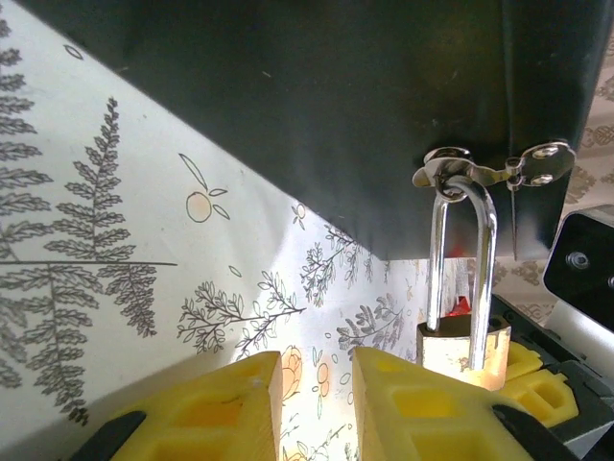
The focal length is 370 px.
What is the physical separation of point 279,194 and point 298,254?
0.024 m

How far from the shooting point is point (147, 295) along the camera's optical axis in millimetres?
80

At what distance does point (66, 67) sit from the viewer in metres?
0.068

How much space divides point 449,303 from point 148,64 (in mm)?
421

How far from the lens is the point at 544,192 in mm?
106

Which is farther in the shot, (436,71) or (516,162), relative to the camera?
(516,162)

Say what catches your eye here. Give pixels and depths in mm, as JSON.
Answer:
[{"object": "padlock", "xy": [461, 346], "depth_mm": 129}, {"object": "box", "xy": [289, 96], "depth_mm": 75}]

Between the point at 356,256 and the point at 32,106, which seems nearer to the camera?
the point at 32,106

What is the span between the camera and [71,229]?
67 millimetres

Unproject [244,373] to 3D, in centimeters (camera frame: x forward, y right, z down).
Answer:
(7.9, -1.4, 3.0)

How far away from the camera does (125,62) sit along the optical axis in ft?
0.242

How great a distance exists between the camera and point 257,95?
2.98 inches

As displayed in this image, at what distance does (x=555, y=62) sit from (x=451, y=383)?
0.060 m

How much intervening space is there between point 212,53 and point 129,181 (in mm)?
32

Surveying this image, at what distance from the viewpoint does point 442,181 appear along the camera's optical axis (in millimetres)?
96

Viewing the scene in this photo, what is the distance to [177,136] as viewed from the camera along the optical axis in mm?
91

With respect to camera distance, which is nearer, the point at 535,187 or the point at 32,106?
the point at 32,106

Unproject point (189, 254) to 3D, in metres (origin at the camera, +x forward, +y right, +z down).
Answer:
(0.091, -0.029, 0.006)
